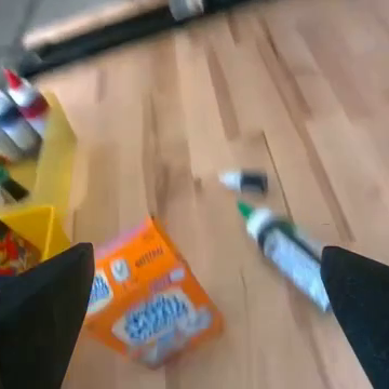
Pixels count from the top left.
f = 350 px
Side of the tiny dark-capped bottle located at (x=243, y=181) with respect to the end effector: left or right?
right
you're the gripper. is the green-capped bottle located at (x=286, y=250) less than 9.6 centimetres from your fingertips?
no
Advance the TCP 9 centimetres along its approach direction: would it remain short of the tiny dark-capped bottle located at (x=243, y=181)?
yes
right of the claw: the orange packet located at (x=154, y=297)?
no
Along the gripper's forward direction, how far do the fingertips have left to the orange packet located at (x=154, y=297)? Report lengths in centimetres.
about 7.8 centimetres
